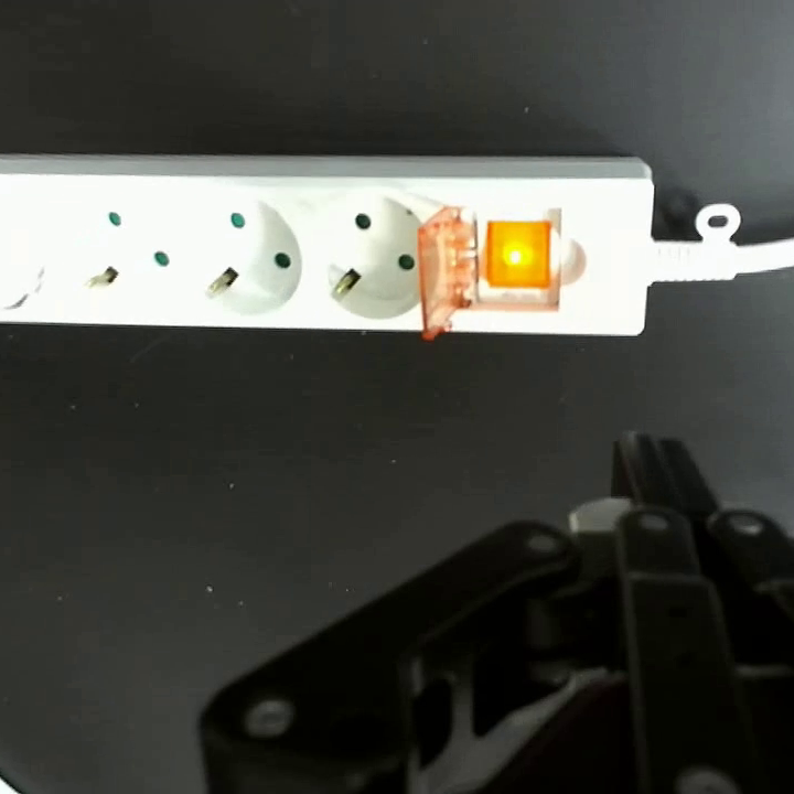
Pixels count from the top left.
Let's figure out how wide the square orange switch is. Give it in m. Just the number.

0.020

